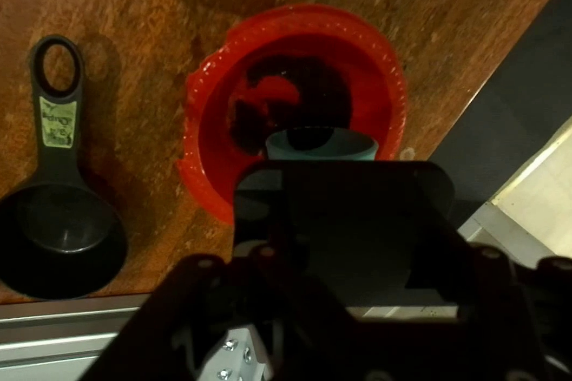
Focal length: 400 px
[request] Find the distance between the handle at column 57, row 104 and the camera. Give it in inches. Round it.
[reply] 8 inches
